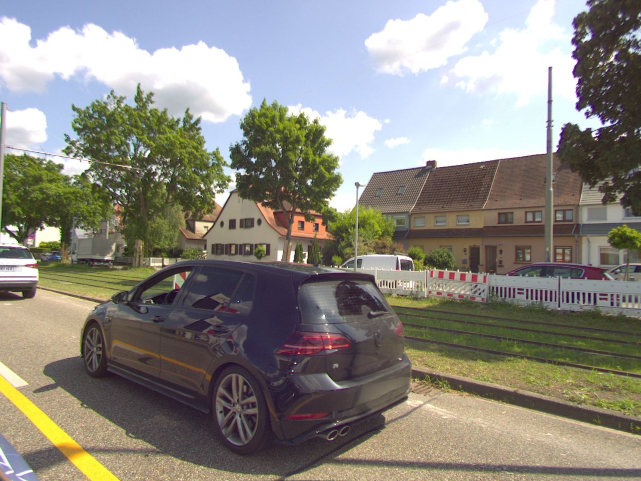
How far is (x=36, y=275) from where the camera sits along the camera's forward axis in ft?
35.2

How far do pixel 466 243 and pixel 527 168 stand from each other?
8032 millimetres

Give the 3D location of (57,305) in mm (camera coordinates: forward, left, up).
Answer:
(10826, 7247, -1748)

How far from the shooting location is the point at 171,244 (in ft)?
177

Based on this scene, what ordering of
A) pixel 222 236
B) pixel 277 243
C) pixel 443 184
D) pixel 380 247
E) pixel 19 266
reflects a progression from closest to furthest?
pixel 19 266, pixel 380 247, pixel 443 184, pixel 277 243, pixel 222 236

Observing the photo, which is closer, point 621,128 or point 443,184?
point 621,128

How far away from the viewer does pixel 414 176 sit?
40.0m

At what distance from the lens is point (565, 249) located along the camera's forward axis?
2838 centimetres

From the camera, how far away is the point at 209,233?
4833cm

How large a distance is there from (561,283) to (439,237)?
2151 cm

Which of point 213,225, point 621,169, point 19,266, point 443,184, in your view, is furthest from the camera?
point 213,225

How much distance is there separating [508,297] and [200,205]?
82.1ft

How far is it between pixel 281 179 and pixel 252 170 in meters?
3.17

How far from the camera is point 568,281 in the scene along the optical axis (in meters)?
12.2

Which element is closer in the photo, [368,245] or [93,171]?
[368,245]

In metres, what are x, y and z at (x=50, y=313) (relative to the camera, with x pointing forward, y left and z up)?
(9.29, 6.39, -1.68)

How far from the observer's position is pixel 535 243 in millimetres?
29424

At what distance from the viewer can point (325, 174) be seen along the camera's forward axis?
18.3m

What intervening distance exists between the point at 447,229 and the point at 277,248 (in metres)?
16.7

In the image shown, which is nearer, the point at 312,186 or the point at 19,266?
the point at 19,266

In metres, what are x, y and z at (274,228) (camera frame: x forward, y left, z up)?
(41.32, 4.75, 1.19)

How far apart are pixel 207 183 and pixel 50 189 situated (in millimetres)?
20511

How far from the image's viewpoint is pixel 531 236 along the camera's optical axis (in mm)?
29064
